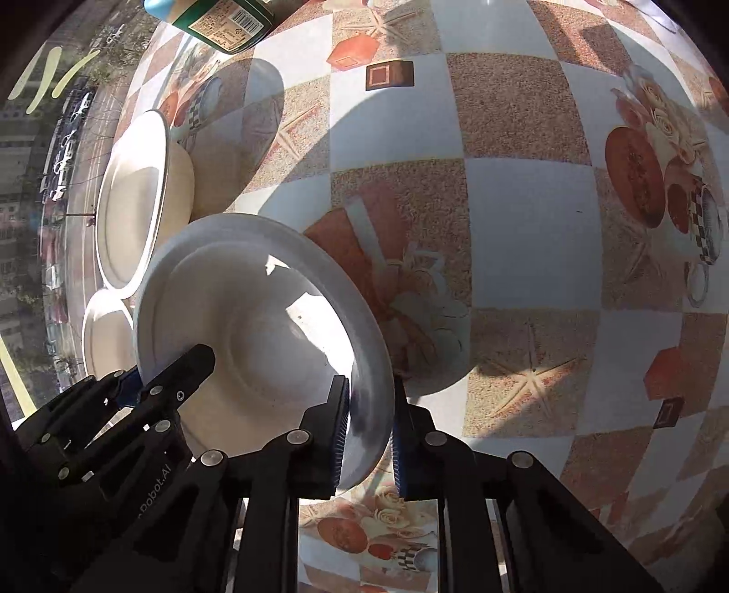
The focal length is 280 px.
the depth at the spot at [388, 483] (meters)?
The camera is 0.137 m from the spot at [388, 483].
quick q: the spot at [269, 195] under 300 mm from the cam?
yes
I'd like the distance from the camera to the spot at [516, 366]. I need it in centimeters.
Roughly 10.5 cm.
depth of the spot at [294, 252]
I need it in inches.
Somewhere near 3.3 in.
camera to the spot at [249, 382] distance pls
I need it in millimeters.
I'd say 139 mm.
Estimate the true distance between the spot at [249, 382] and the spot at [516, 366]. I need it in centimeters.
Roughly 13.2 cm.
